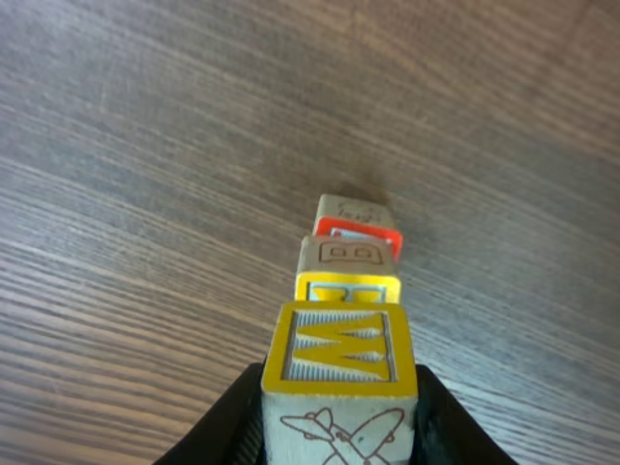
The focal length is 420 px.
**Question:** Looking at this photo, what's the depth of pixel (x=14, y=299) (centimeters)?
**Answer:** roughly 19.7 centimeters

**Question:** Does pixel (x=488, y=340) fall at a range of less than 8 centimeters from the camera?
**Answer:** no

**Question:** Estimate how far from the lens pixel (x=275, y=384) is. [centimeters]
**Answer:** roughly 8.1 centimeters

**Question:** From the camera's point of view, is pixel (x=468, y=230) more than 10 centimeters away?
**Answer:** yes

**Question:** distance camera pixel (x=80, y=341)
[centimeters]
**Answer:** roughly 20.4 centimeters

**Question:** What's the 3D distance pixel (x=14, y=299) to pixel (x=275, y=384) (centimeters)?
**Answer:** roughly 17.2 centimeters

